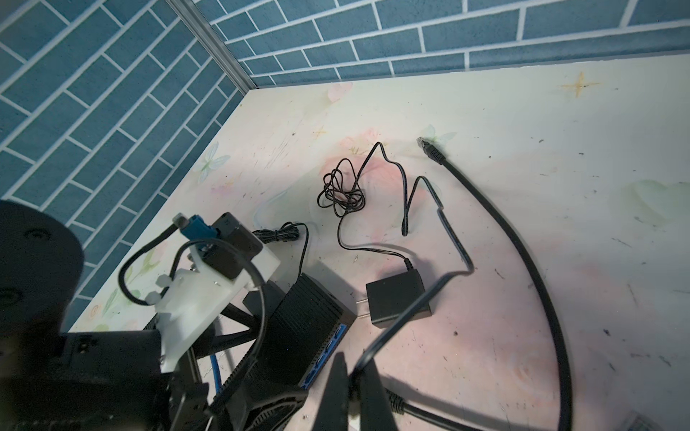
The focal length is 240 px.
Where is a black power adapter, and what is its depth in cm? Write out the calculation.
Pixel: (394, 292)
Opposite edges: (369, 308), (424, 289)
Apparent size = √((424 − 369)² + (308 − 289)²) = 58 px
True size ≈ 5.0 cm
Distance from the camera = focal length × true size ÷ apparent size = 240 × 5.0 ÷ 58 = 20.7 cm
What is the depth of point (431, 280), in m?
0.228
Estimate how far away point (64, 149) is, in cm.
44.5
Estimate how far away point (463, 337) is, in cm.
19.7
